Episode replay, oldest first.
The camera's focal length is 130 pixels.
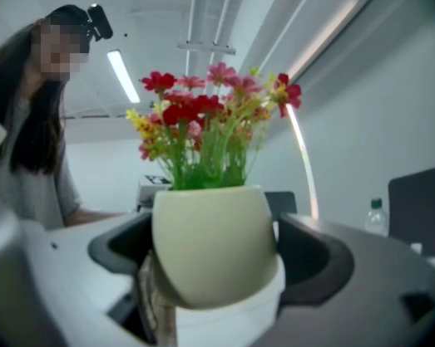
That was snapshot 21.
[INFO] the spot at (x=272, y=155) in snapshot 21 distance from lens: 1.11 m
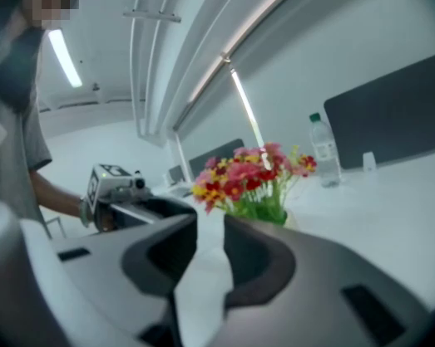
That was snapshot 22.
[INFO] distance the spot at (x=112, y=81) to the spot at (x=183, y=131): 2.02 m
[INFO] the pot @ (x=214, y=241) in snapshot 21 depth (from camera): 0.07 m
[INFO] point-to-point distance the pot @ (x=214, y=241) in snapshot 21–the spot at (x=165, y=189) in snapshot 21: 0.17 m
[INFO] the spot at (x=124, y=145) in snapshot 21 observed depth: 2.88 m
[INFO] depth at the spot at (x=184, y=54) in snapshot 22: 0.84 m
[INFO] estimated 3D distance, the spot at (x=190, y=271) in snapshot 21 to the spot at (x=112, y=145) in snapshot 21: 4.06 m
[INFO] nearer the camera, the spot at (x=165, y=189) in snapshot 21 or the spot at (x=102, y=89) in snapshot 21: the spot at (x=165, y=189) in snapshot 21
